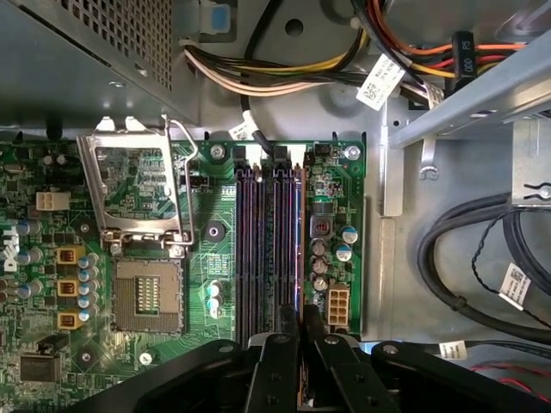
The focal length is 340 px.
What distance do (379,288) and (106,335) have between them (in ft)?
0.52

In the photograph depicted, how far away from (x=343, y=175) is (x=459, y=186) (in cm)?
6.7

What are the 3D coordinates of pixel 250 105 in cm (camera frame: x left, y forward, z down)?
(1.4, 18.9, -5.8)

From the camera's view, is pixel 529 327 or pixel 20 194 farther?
pixel 20 194

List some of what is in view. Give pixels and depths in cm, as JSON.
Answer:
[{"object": "white power connector", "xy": [337, 305], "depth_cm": 17.2}, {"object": "open CPU socket", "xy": [148, 292], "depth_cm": 18.9}]

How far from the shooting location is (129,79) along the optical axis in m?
0.12

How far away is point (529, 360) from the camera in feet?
0.61

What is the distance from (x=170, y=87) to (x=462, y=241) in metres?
0.17

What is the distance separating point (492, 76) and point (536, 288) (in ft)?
0.51

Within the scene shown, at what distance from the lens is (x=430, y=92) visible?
144 millimetres

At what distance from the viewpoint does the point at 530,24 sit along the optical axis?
0.14 metres

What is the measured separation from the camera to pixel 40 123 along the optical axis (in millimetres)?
189

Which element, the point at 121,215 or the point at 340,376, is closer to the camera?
the point at 340,376

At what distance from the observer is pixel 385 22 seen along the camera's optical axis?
141 mm

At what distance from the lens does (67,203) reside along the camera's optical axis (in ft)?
0.62

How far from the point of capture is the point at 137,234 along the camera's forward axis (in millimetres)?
184

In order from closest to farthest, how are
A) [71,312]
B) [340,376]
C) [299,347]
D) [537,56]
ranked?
1. [537,56]
2. [340,376]
3. [299,347]
4. [71,312]

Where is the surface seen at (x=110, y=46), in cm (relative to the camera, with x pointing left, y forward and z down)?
(5.1, 10.4, -5.1)
